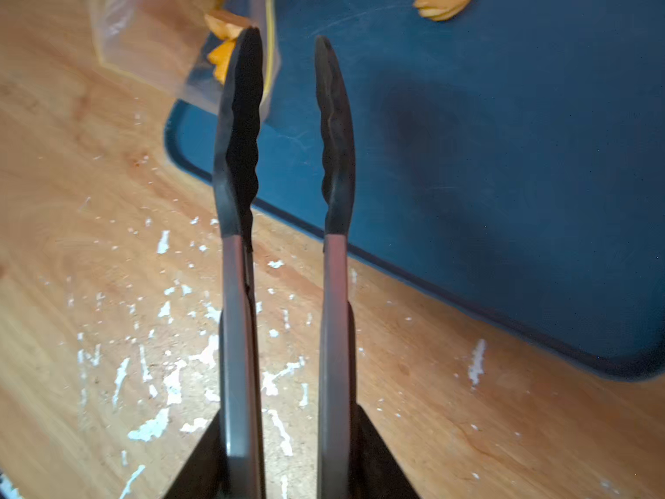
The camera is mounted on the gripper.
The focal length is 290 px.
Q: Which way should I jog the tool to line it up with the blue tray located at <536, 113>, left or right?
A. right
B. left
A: A. right
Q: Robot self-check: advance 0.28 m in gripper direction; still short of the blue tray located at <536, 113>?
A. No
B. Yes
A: A. No
